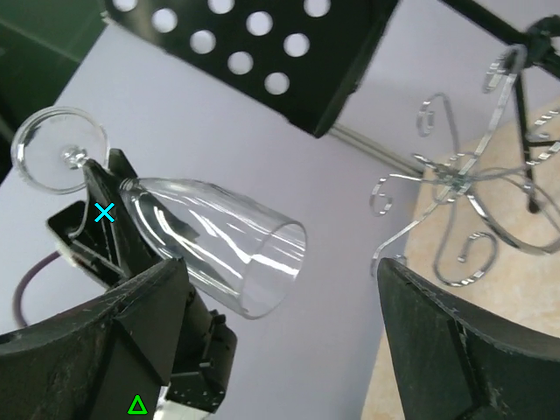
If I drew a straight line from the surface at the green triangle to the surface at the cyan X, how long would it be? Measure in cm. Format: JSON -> {"result_cm": 20}
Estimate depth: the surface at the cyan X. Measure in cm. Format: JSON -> {"result_cm": 27}
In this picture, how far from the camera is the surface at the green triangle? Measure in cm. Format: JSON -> {"result_cm": 10}
